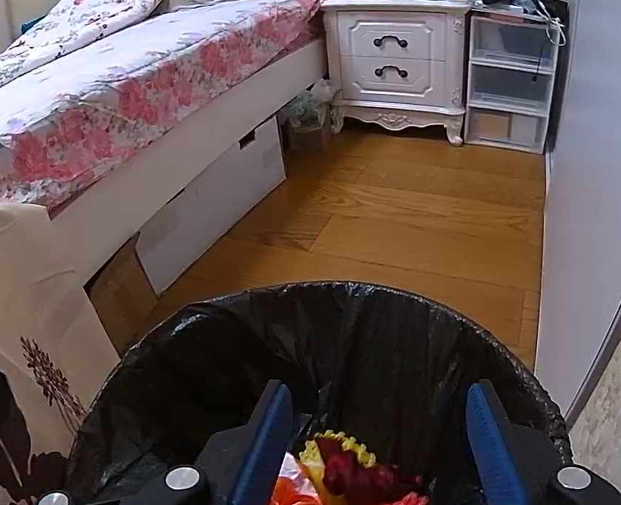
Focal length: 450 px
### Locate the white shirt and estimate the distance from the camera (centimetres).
no white shirt in view

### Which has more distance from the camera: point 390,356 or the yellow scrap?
point 390,356

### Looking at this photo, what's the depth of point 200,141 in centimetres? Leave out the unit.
114.9

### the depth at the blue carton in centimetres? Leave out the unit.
no blue carton in this image

